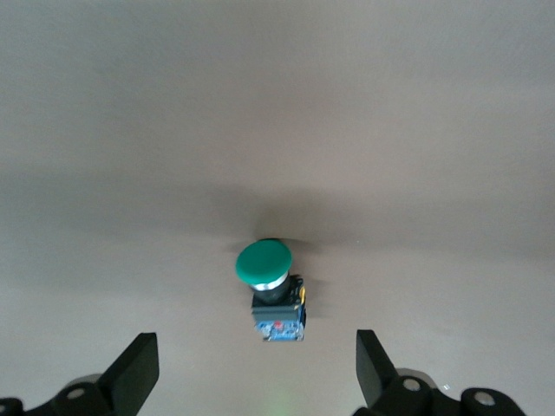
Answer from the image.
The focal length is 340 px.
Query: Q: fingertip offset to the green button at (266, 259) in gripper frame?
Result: The move is 0.1 centimetres right, 2.4 centimetres up and 6.5 centimetres forward.
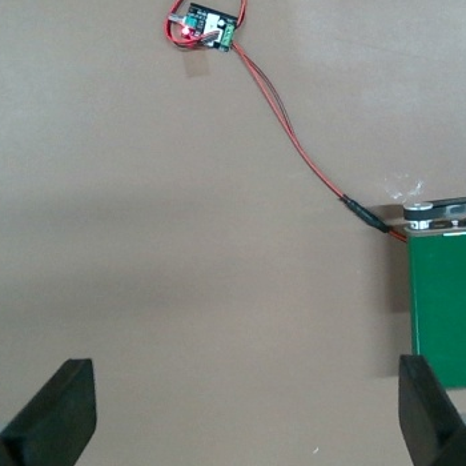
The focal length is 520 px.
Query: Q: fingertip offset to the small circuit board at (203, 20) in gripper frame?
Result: The move is 6.8 centimetres left, 18.1 centimetres up and 35.5 centimetres forward.
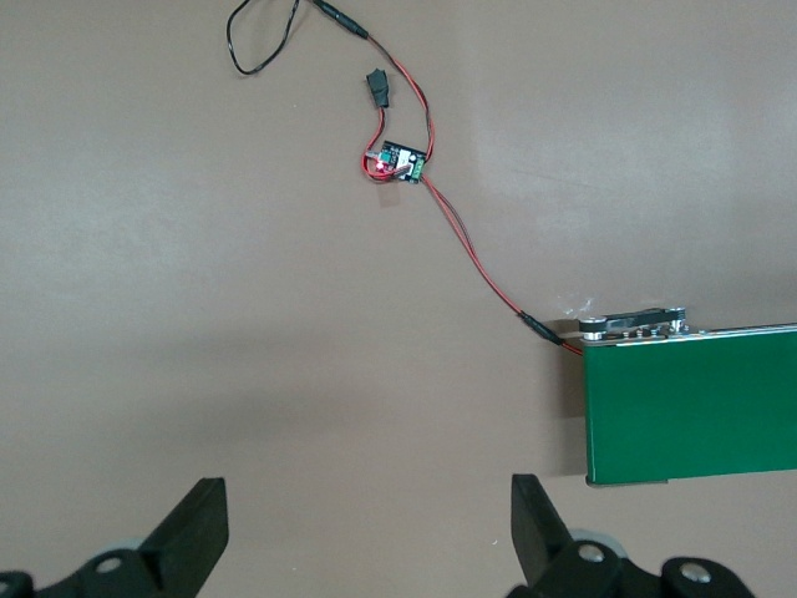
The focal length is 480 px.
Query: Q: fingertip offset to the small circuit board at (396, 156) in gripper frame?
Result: The move is 0.3 centimetres right, 19.1 centimetres up and 38.0 centimetres forward.
